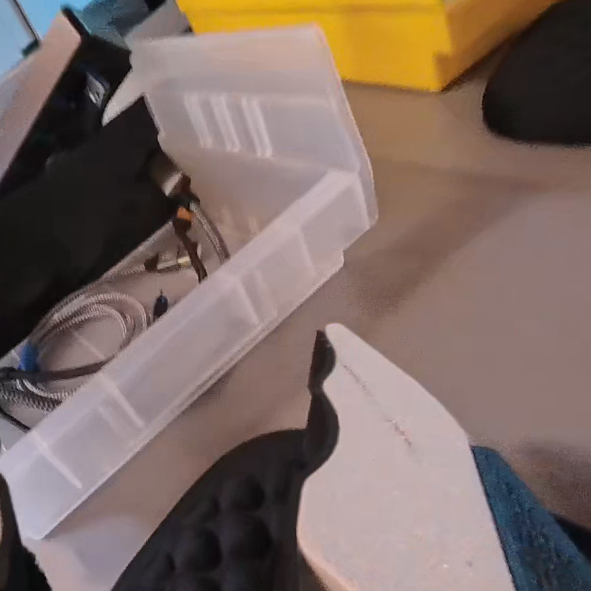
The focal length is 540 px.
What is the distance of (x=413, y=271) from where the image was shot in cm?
25.8

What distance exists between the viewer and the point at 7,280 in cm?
27.5

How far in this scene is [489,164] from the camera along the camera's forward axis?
29.9 cm

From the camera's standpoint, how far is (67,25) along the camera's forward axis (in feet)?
0.850

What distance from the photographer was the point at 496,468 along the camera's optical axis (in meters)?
0.092

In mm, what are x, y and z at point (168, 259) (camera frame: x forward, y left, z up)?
(312, 76, 20)

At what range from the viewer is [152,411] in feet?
0.652

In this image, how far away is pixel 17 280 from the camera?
0.279 metres

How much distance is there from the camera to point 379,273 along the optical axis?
26.3cm

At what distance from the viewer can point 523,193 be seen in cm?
27.7

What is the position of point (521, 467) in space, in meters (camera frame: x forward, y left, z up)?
(0.181, -0.064, -0.053)
